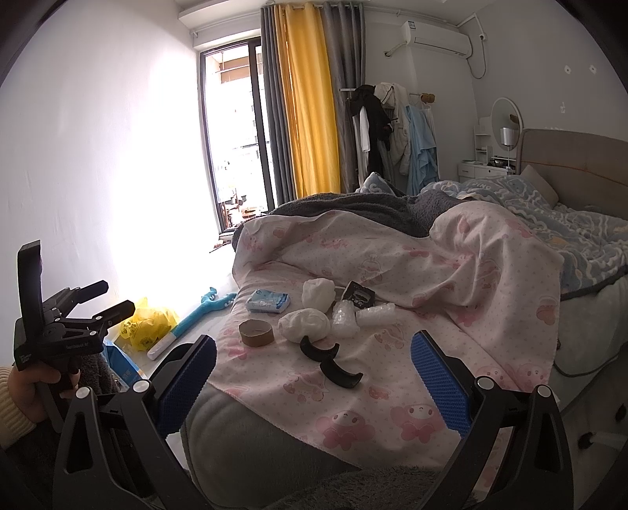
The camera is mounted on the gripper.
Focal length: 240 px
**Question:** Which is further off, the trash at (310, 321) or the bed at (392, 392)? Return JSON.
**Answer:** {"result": "trash"}

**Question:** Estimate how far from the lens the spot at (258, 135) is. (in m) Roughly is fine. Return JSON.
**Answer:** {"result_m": 2.20}

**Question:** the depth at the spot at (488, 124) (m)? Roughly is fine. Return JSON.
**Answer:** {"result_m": 1.71}

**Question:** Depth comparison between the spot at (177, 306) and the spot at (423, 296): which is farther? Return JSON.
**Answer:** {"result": "spot at (177, 306)"}

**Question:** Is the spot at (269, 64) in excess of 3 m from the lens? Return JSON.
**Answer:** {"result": false}

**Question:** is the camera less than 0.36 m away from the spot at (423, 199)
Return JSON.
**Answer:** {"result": false}

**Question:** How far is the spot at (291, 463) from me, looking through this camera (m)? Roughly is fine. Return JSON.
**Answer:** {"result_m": 0.18}

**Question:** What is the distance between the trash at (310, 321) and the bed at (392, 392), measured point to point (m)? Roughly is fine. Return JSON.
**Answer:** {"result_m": 0.15}

